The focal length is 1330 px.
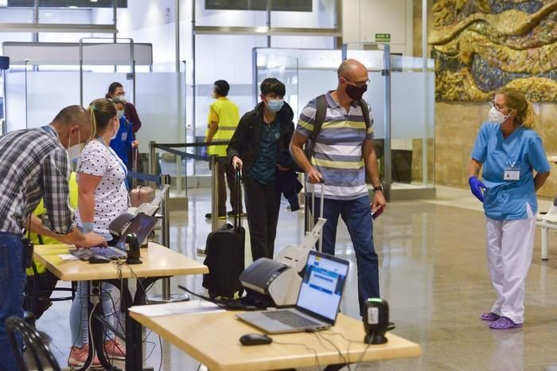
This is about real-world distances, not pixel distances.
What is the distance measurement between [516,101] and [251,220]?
2.07m

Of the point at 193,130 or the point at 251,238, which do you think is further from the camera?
the point at 193,130

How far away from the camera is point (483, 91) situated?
21.3 meters

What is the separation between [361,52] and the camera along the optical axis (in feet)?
64.2

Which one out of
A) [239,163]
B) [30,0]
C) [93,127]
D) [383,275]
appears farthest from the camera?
[30,0]

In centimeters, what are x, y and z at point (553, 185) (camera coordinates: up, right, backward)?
(1, 393, -1909)

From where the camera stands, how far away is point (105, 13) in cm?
2175

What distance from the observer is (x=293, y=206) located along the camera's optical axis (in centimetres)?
937

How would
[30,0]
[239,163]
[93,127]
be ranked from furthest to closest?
[30,0]
[239,163]
[93,127]

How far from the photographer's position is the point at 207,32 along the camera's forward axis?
22.7 metres

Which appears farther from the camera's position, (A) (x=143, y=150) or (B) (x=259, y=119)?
(A) (x=143, y=150)

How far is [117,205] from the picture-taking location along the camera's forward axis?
743 centimetres

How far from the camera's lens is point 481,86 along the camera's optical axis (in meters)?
21.4

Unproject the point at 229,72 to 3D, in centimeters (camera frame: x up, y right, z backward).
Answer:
(196, -85, -2319)

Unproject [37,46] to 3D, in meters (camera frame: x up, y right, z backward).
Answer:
(2.03, -3.52, -19.53)

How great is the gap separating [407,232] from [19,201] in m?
9.46

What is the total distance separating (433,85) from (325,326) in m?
15.9

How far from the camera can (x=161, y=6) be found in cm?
2241

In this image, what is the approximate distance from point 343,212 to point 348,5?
620 inches

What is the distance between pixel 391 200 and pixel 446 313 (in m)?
10.4

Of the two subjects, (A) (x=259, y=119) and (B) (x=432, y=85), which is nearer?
(A) (x=259, y=119)

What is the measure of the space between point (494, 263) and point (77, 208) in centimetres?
281

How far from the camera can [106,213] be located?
7.38 metres
